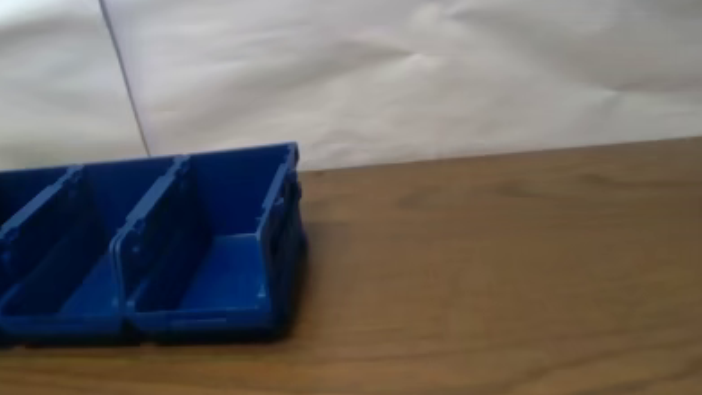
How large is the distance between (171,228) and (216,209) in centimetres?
7.4

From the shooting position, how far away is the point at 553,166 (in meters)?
0.56

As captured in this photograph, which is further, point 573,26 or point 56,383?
point 573,26

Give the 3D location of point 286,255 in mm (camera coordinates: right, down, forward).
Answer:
(-45, 41, 403)

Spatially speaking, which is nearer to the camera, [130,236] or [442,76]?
[130,236]

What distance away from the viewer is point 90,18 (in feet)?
1.80

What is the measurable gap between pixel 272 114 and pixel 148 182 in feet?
0.47

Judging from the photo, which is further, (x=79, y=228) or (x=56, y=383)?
(x=79, y=228)

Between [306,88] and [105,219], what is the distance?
0.22 m

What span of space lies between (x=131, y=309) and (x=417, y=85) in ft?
1.08

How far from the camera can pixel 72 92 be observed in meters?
0.58

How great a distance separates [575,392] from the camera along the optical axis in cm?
32.0

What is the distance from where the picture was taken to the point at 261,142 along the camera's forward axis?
23.44 inches

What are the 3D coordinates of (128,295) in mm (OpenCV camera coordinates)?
(-144, 63, 366)

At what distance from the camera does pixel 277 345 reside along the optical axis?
1.245 feet

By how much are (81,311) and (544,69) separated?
0.44 m

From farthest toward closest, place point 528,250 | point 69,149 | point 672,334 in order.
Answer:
point 69,149
point 528,250
point 672,334

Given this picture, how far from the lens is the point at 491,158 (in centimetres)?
59.5

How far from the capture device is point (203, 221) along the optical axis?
491 mm

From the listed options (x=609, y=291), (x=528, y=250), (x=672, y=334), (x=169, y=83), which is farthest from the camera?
(x=169, y=83)

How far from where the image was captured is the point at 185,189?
0.46 meters

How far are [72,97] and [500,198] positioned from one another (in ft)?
1.41

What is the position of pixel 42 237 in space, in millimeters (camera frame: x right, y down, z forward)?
(-231, 30, 422)
